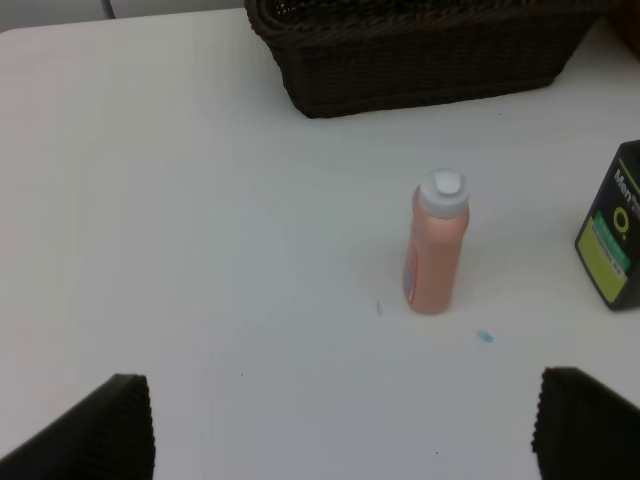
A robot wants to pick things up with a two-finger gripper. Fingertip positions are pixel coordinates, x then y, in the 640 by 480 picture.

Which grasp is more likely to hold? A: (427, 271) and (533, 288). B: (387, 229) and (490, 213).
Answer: B

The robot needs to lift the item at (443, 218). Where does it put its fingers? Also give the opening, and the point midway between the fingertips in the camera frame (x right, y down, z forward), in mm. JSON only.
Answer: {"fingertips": [[391, 215], [487, 228]], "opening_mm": 57, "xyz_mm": [68, -13, 364]}

